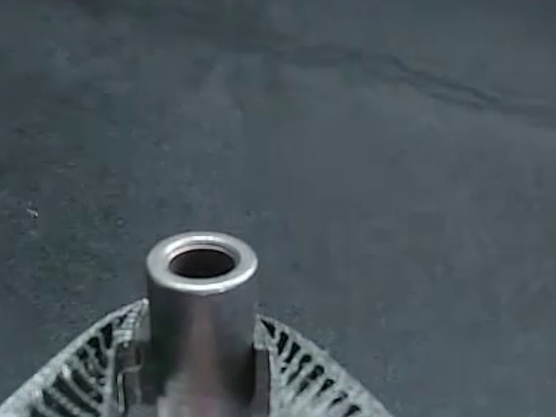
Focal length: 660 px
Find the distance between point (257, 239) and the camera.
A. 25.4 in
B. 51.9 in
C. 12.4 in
C
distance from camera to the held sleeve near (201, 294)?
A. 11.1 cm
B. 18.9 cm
A
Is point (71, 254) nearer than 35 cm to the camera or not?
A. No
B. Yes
B
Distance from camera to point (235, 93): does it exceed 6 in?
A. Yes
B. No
A
